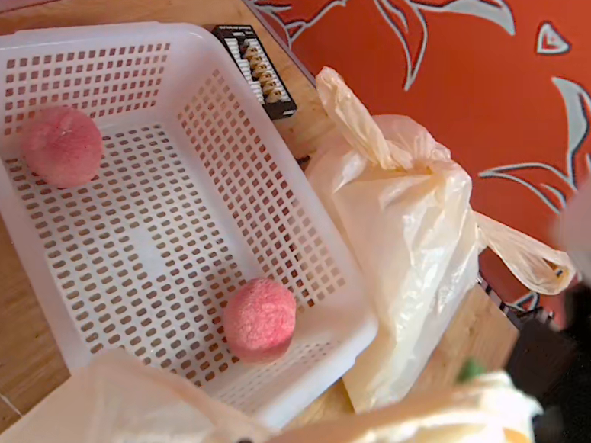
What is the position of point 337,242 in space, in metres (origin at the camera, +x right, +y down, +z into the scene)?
(0.038, 0.017, 0.496)

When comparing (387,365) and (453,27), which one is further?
(453,27)

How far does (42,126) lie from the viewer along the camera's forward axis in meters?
0.43

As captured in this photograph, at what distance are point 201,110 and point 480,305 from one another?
0.47m

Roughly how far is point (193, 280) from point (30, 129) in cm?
19.9

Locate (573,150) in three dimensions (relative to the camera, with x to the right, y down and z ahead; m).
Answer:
(0.366, -0.091, 0.700)

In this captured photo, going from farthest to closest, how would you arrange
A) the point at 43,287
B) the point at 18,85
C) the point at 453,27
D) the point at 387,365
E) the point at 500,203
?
the point at 500,203 > the point at 453,27 > the point at 387,365 > the point at 18,85 > the point at 43,287

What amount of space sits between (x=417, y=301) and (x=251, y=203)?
0.19 m

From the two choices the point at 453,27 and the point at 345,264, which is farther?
the point at 453,27

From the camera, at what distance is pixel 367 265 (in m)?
0.47

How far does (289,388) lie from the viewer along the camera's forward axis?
0.40m

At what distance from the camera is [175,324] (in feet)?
1.56

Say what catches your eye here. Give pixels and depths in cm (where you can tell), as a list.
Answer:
- white perforated basket (77, 39): 42.8 cm
- small black card (256, 69)

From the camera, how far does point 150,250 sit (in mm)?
495

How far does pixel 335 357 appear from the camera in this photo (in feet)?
1.43

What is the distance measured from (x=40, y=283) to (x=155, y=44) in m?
0.26

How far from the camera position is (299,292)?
0.53 metres

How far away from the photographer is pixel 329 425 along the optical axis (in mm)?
90
